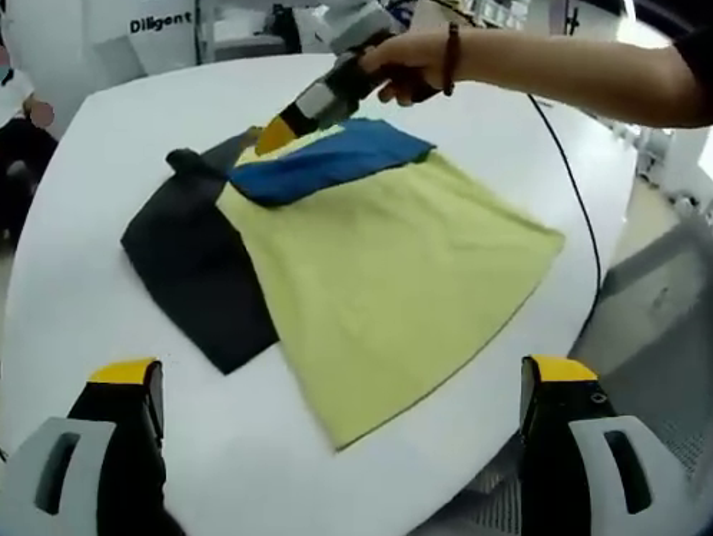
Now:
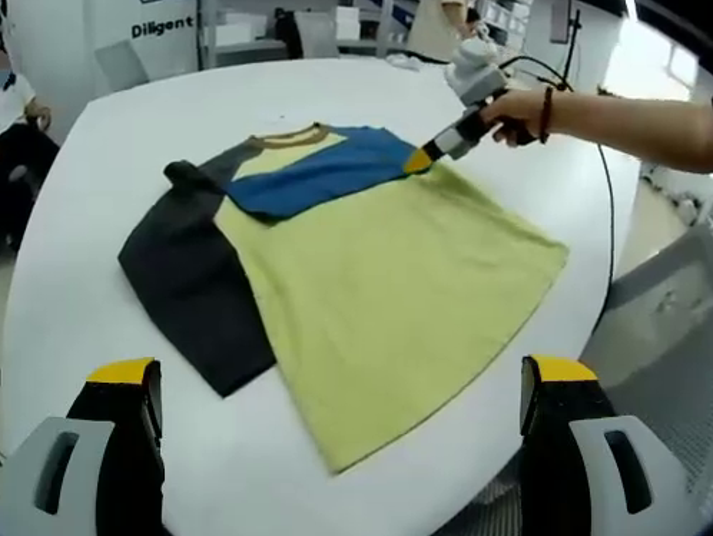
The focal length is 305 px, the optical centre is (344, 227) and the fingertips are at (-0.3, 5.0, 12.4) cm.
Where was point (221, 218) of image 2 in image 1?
[223, 203]
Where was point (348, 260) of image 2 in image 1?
[350, 243]
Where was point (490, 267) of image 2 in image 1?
[487, 252]
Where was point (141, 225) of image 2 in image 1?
[143, 210]
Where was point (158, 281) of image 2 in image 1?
[161, 264]
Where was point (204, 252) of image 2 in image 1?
[206, 236]
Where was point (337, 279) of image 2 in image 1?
[339, 262]
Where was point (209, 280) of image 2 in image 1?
[212, 262]
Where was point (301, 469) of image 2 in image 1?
[304, 446]
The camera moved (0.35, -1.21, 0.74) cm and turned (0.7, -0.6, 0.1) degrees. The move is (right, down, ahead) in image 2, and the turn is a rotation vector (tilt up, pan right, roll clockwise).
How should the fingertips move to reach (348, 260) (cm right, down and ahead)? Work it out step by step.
Same point in image 1: (350, 243)
Lens distortion: small
Corrected for the turn = (350, 243) rotated by (-0.7, 0.6, -0.1) degrees = (353, 247)
Parallax in y = 247 - 260 = -13 px
Pixels from centre = 247 - 227 = 20 px
Depth = (focal length * move down - pixels from centre * move ahead) / parallax = (305 * (-1.21) - 20 * 0.74) / (-13) = (-369.05 - 14.8) / (-13) = -383.85 / (-13) = 29.5 cm
Right of the camera = (x - centre x) * depth / focal length = (348 - 344) * 29.5 / 305 = 0.4 cm
Down from the camera = (y - centre y) * depth / focal length = (260 - 227) * 29.5 / 305 = 3.2 cm
Offset = (right, down, depth) - fingertips = (0.4, 3.2, 29.5) - (-0.3, 5.0, 12.4) = (0.7, -1.8, 17.1) cm
Between the fingers? no
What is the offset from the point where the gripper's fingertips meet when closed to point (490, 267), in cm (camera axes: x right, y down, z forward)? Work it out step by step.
Same point in image 1: (487, 252)
Lens distortion: too large to triangulate
Estimated depth: about 29.6 cm
Right of the camera: about 15.5 cm
Down from the camera: about 4.2 cm
Offset = (right, down, depth) - fingertips = (15.5, 4.2, 29.6) - (-0.3, 5.0, 12.4) = (15.8, -0.8, 17.2) cm
Between the fingers? no
